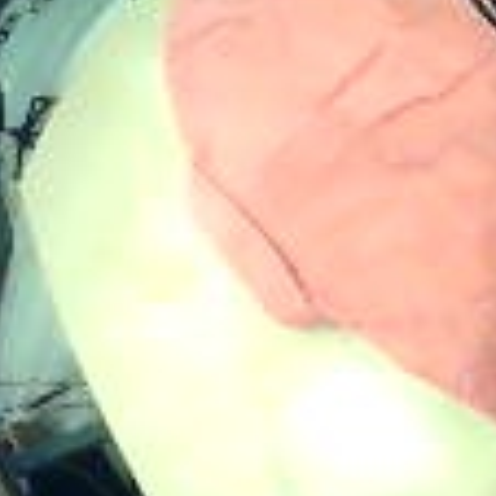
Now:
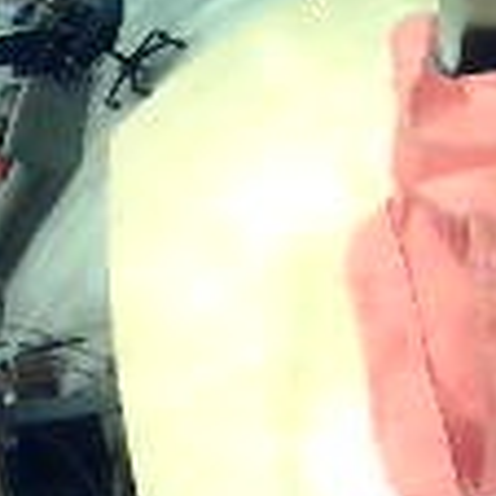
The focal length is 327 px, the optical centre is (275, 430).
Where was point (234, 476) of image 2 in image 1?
[169, 364]
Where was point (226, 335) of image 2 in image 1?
[130, 264]
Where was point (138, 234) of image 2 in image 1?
[59, 238]
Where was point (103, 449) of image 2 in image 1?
[121, 486]
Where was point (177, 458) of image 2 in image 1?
[131, 382]
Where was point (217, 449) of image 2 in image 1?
[152, 352]
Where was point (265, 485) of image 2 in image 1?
[190, 355]
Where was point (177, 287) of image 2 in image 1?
[93, 254]
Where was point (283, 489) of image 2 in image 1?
[201, 349]
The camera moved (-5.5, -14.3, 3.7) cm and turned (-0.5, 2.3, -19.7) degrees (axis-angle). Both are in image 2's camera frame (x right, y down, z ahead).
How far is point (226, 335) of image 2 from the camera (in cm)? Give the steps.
Match in image 1: (130, 264)
Lens distortion: too large to triangulate
Depth by eye ~ 26.0 cm
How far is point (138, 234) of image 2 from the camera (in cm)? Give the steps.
Match in image 1: (59, 238)
Lens distortion: too large to triangulate
Depth by eye ~ 31.0 cm
